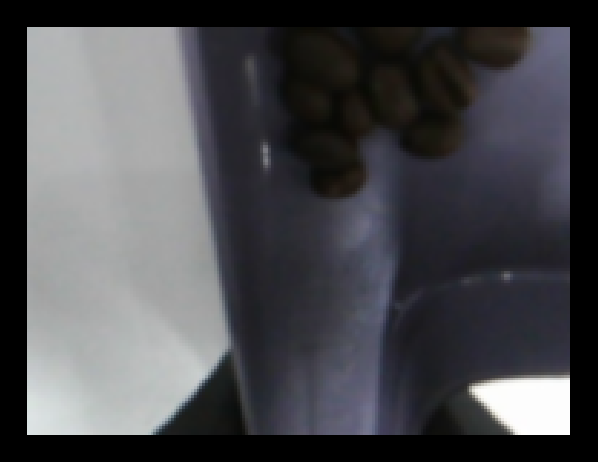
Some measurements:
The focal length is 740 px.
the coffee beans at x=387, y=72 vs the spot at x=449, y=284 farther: The spot at x=449, y=284.
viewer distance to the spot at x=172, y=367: 151 mm.
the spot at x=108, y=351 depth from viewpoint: 145 mm.
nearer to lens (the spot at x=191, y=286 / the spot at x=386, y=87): The spot at x=386, y=87.
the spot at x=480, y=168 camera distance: 127 mm.
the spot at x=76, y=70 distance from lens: 110 mm.
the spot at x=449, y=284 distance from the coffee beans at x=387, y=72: 44 mm.
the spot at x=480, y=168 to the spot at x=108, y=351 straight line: 78 mm.
